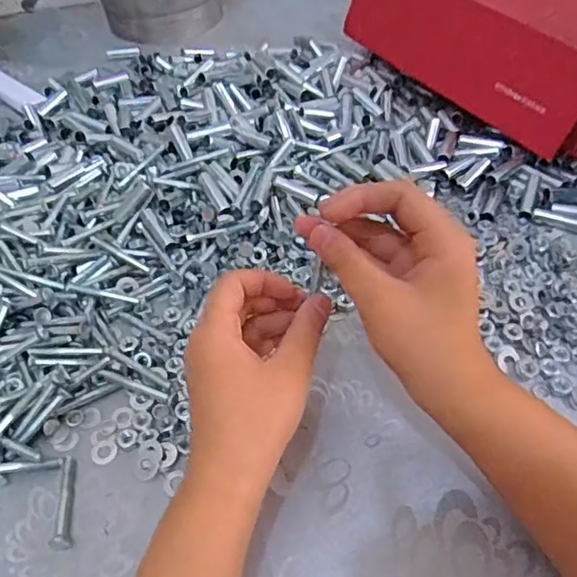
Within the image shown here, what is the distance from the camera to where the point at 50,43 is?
75.2 centimetres

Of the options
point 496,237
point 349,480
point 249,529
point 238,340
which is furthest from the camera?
point 496,237

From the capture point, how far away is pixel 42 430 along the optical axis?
356mm

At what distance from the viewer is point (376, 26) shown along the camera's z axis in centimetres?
62.4

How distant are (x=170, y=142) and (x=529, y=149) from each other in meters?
0.312

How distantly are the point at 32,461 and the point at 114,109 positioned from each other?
363 mm

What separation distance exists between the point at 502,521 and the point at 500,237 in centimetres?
22.9

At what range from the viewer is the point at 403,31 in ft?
1.959

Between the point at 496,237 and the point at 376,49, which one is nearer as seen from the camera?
the point at 496,237

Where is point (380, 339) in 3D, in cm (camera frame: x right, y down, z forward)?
(4.6, 2.7, 28.4)

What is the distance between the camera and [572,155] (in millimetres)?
519

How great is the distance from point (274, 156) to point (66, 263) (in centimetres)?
19.4

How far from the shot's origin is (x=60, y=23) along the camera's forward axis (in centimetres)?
78.7

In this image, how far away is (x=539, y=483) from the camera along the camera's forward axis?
26.2cm

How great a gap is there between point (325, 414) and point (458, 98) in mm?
359

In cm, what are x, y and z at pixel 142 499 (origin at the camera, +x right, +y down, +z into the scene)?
(-8.7, 12.7, 32.7)

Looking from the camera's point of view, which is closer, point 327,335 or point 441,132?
point 327,335

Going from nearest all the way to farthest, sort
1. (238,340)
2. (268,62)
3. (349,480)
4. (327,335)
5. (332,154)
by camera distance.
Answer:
1. (238,340)
2. (349,480)
3. (327,335)
4. (332,154)
5. (268,62)

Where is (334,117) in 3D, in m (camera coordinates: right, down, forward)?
(0.044, -0.160, 0.562)

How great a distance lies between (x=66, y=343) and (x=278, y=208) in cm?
19.6

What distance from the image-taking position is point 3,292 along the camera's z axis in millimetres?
416

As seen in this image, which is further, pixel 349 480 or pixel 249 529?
pixel 349 480

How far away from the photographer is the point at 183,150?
1.606 ft
